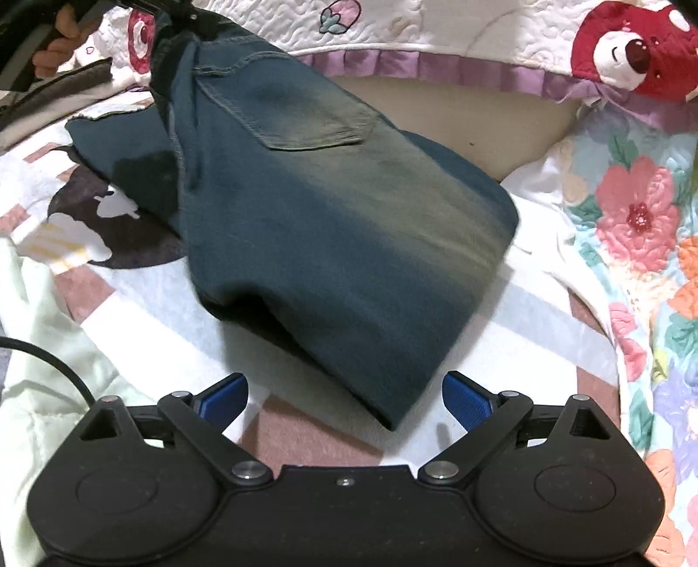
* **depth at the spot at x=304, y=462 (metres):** 0.15
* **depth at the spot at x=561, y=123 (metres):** 0.33
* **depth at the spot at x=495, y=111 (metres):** 0.37
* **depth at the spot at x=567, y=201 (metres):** 0.37
